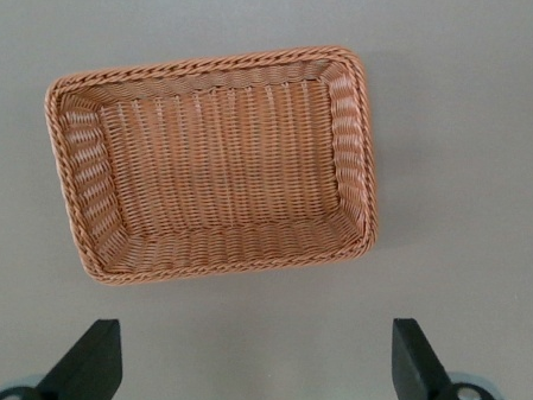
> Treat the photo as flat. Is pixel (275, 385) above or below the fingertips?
Below
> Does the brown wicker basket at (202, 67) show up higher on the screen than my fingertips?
Yes
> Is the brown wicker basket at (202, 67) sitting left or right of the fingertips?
Left
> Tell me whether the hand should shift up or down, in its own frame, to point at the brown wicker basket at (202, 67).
Up
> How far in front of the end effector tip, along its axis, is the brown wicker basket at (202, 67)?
0.33 meters
